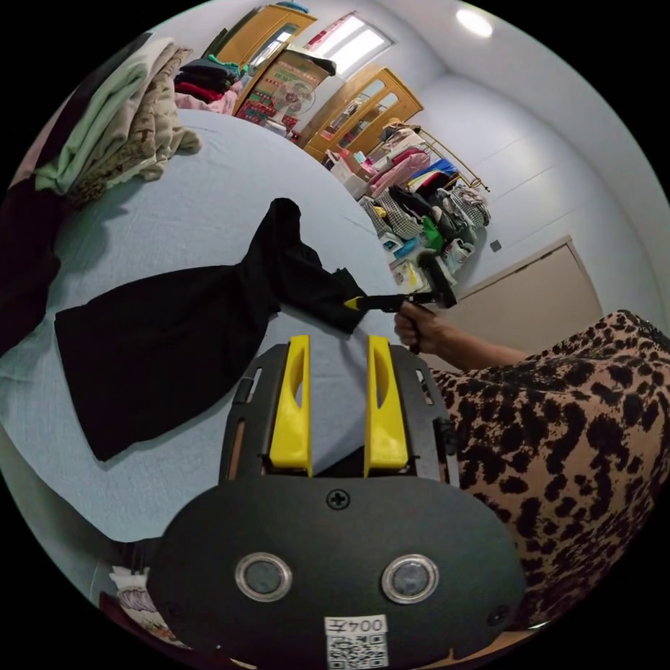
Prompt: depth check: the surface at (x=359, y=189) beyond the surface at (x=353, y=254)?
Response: yep

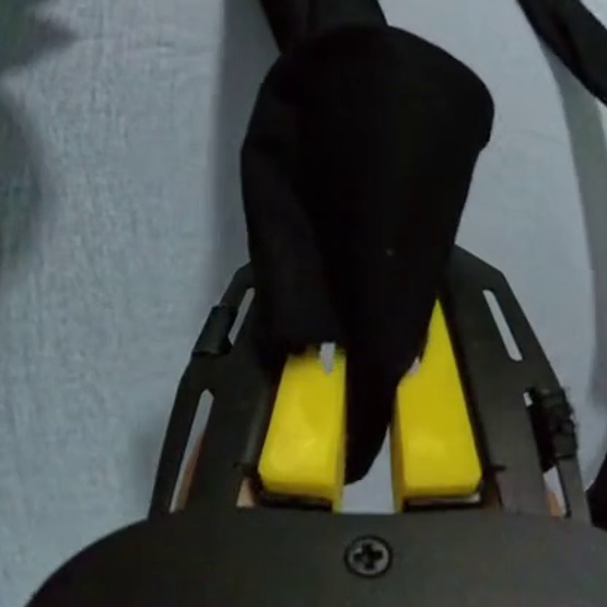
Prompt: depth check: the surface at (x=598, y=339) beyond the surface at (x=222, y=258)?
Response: yep

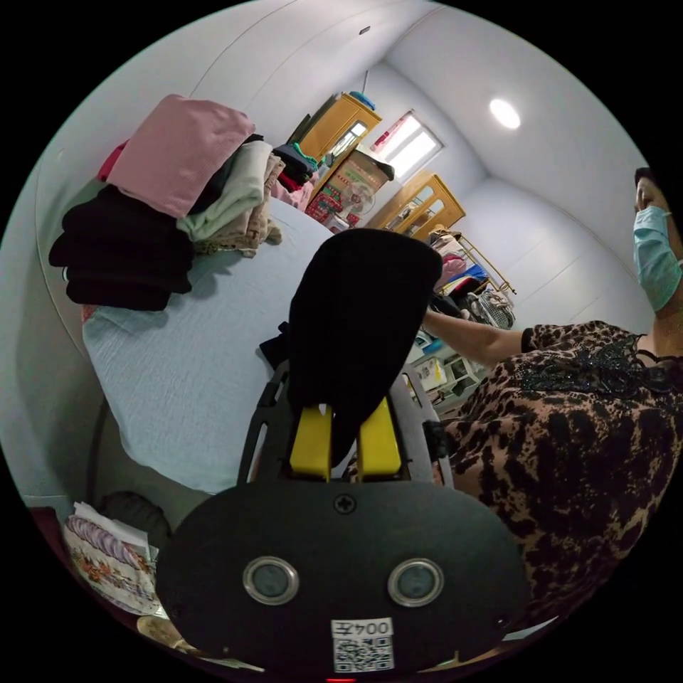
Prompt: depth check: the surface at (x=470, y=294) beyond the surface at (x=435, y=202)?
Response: nope

